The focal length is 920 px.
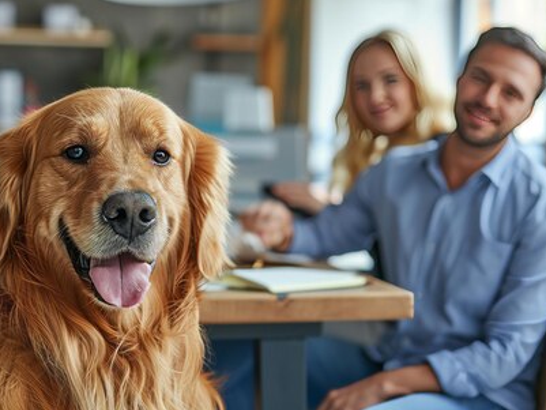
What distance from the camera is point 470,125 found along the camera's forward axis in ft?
5.19

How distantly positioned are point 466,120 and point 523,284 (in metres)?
0.31

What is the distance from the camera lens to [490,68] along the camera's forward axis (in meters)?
1.51

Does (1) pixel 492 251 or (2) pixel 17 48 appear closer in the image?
(1) pixel 492 251

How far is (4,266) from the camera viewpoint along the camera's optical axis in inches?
50.0

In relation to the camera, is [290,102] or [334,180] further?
[290,102]

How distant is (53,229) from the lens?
4.15 ft

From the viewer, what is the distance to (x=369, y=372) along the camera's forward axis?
189cm

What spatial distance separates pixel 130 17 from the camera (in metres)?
7.56

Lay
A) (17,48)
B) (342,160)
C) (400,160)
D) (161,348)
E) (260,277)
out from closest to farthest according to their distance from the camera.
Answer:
(161,348)
(260,277)
(400,160)
(342,160)
(17,48)

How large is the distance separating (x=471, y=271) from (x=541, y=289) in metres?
0.13

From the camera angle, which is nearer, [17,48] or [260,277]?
[260,277]

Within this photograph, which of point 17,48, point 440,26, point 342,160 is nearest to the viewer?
point 342,160

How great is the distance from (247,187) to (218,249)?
12.6 ft

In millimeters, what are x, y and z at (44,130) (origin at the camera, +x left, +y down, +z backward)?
(324, -106, -1300)

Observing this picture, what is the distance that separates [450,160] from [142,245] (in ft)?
2.44

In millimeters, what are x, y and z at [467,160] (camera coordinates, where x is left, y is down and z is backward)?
(-362, -83, -1714)

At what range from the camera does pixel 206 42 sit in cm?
747

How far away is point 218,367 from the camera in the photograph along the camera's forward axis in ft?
6.88

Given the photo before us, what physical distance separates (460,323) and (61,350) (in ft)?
2.59

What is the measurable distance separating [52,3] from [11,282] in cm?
663

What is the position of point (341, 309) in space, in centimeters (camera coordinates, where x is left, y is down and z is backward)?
(-11, 17, -145)

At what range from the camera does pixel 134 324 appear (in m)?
1.30
